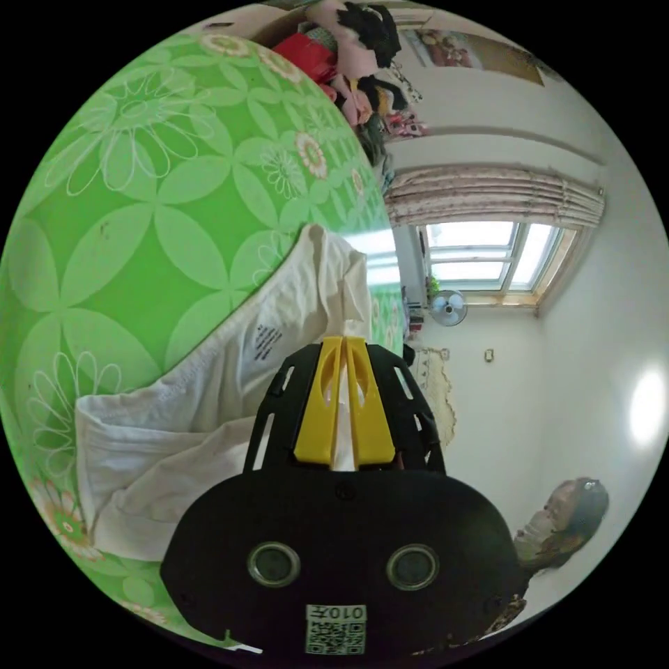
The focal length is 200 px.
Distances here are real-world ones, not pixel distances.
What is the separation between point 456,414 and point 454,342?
927mm

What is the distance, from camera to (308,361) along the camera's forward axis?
10.1 centimetres

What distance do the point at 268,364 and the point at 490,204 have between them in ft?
5.746

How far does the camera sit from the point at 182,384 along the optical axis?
0.256ft

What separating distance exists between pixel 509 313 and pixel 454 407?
1.554m

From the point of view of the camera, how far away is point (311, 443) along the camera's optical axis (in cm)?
6.5

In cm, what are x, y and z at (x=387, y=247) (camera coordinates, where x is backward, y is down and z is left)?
(-45.0, -23.6, -12.6)

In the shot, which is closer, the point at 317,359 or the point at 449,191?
the point at 317,359

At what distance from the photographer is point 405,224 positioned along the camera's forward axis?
1.368 metres

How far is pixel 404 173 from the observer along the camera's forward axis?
3.356ft

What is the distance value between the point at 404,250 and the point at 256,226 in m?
1.886

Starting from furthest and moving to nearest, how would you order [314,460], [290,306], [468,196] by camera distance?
[468,196], [290,306], [314,460]

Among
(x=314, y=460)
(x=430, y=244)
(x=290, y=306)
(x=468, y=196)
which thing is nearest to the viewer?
(x=314, y=460)

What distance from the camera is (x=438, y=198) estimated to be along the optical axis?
103.6 centimetres

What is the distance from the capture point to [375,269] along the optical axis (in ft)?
1.157

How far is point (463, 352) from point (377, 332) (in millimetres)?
2443

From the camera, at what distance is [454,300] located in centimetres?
186.5

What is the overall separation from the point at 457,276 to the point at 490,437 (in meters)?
2.057

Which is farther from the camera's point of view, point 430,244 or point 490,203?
point 430,244

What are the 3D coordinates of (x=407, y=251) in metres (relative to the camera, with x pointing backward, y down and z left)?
(-1.695, -0.854, -0.666)

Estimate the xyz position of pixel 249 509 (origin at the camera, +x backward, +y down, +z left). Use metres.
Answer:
(-0.040, 0.047, 0.024)

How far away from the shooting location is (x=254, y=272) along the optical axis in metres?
0.119

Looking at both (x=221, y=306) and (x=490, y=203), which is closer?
(x=221, y=306)
